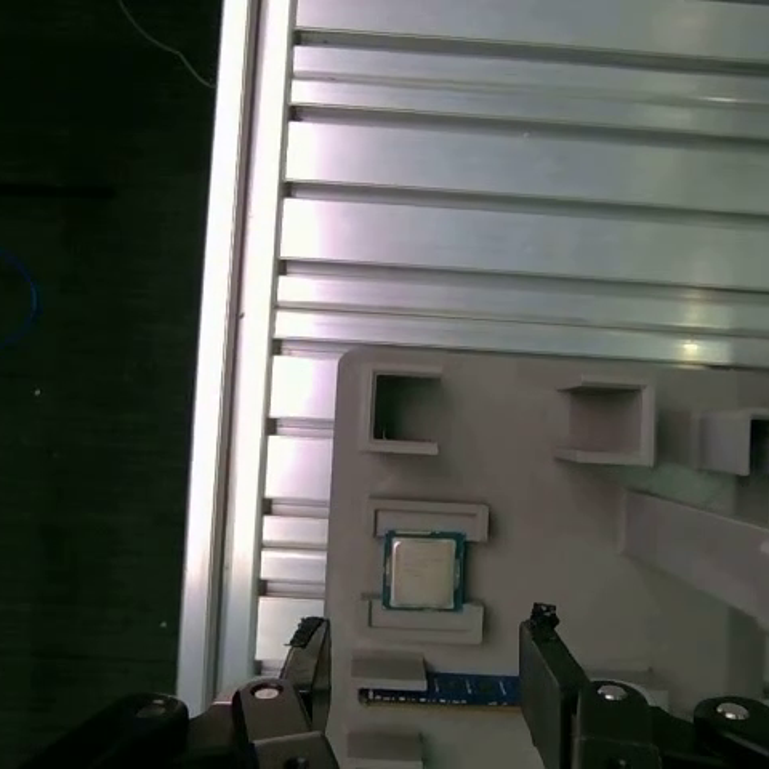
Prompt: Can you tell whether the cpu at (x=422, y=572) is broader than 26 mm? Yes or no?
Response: Yes

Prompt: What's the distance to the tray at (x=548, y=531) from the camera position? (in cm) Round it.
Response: Around 31 cm

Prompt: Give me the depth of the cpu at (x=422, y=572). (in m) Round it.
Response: Around 0.30 m

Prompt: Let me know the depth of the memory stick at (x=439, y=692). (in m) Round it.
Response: Around 0.29 m

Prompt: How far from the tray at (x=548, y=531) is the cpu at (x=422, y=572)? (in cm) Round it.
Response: Around 7 cm

